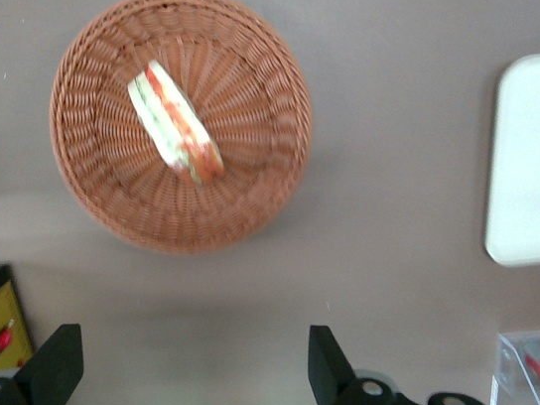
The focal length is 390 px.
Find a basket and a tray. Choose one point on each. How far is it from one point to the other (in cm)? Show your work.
Basket: pixel (96, 202), depth ≈ 46.2 cm
Tray: pixel (517, 163), depth ≈ 48.9 cm
Difference in the image plane ≈ 53.1 cm
Depth difference = 48.9 − 46.2 = 2.7 cm
Total distance = √(difference in the image plane² + depth difference²) = √(53.1² + 2.7²) = 53.2 cm
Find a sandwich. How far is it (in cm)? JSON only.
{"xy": [175, 124], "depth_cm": 38.1}
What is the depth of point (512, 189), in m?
0.499
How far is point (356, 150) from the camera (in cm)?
49.1
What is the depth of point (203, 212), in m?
0.500
